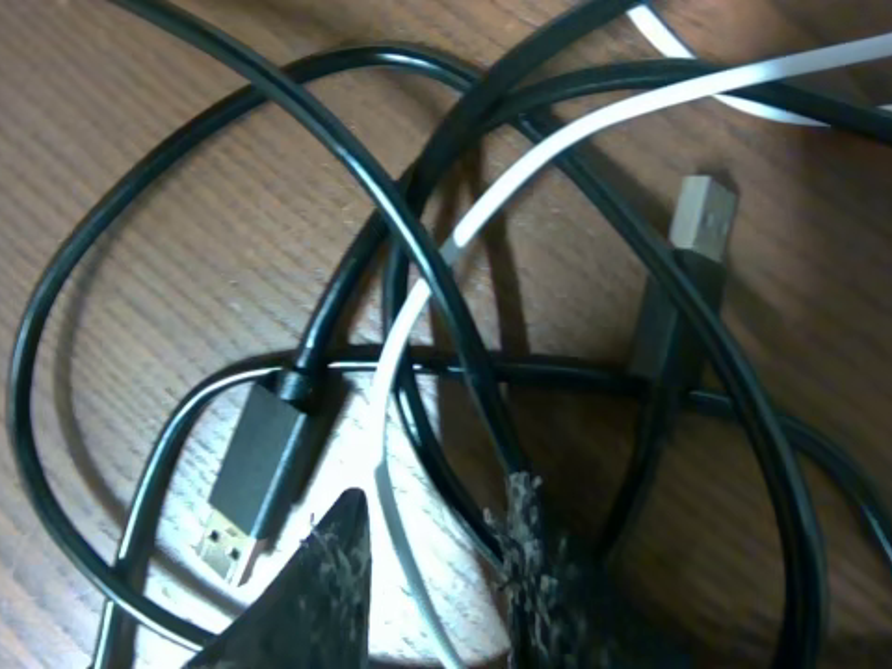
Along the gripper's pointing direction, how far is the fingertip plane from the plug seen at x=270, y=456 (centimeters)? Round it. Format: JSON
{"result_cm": 2}
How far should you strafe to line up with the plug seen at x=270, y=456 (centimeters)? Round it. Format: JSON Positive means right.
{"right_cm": -3}
